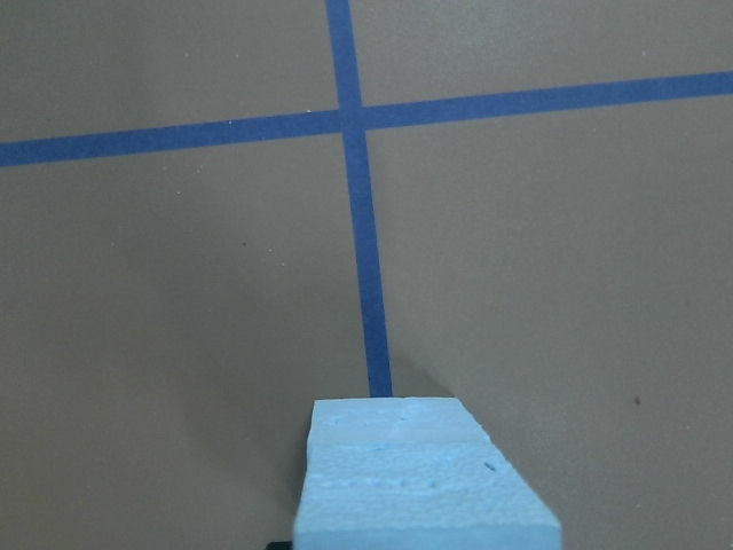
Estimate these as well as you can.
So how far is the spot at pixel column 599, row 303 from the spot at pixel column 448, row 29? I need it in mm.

Roughly 136 millimetres.

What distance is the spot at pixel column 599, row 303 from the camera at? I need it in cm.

Looks like 23.3 centimetres.

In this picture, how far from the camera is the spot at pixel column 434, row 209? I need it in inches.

Somewhere near 9.0 inches.

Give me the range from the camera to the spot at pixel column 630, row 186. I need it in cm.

23.3 centimetres, roughly.

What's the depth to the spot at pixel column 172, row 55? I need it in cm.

Somewhere near 22.4 centimetres.

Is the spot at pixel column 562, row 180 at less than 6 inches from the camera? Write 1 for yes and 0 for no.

0

